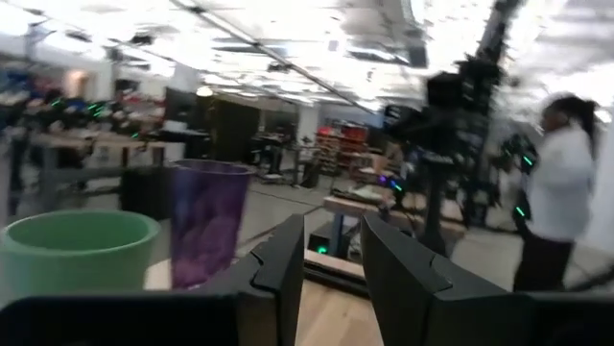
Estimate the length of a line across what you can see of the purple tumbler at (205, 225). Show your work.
Real span ≈ 7.0 cm
Edge pixels: (172, 221), (238, 230)
Span in the image = √((238 - 172)² + (230 - 221)²) = 67 px
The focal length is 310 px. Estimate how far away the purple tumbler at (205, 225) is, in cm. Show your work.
Depth = focal length · real span / span in the image = 310 · 7.0 / 67 = 32.4 cm
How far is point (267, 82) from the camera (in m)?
5.608
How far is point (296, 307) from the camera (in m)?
0.084
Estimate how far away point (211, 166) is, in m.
0.366
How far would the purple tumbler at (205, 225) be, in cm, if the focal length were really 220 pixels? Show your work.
Depth = focal length · real span / span in the image = 220 · 7.0 / 67 = 23.0 cm
